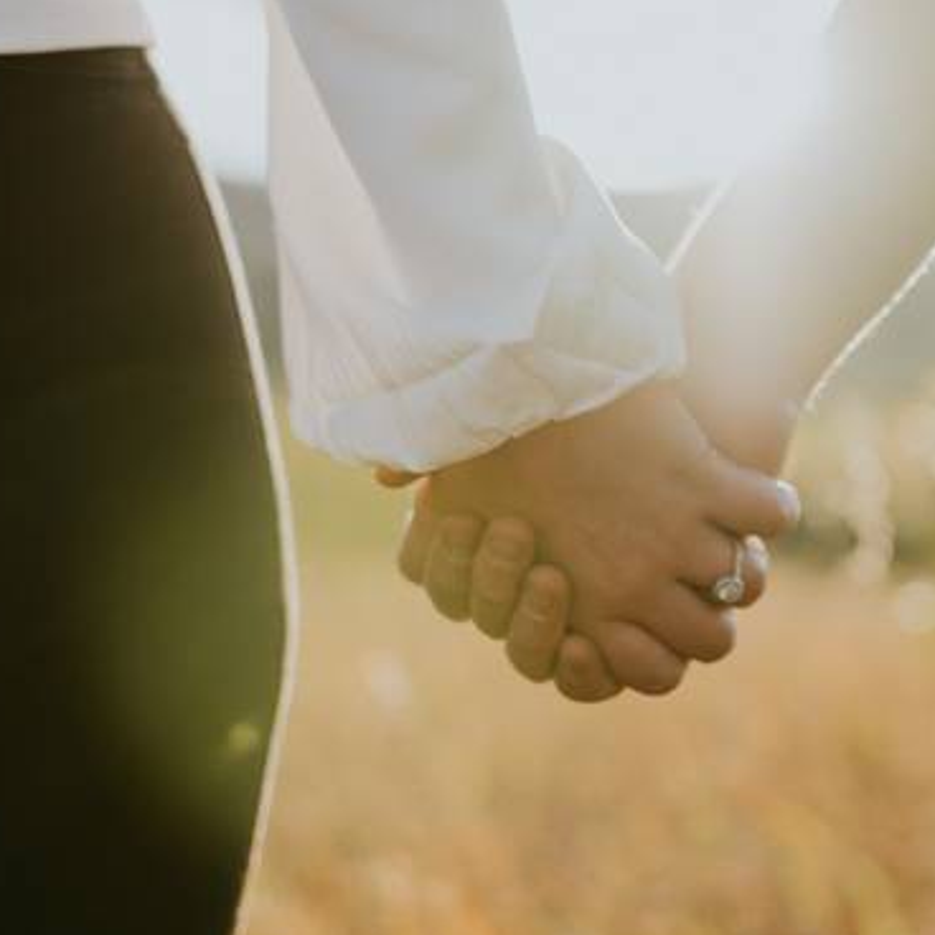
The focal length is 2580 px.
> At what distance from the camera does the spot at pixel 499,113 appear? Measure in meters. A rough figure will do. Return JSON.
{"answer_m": 0.84}
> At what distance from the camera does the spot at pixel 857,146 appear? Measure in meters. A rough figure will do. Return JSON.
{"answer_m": 0.95}
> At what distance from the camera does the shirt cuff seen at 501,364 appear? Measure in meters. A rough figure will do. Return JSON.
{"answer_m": 0.84}
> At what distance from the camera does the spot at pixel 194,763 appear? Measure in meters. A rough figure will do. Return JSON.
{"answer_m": 0.83}
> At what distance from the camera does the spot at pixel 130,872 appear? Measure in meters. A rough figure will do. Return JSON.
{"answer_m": 0.82}
